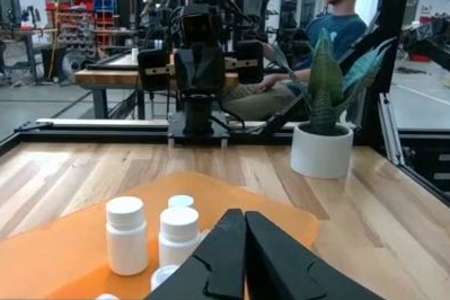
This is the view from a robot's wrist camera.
[INFO] object length the white bottle near (126,240): 7.9 cm
[INFO] the white bottle near (126,240) - width: 3.9 cm
[INFO] the cap near (124,213) grip opening: 3.6 cm
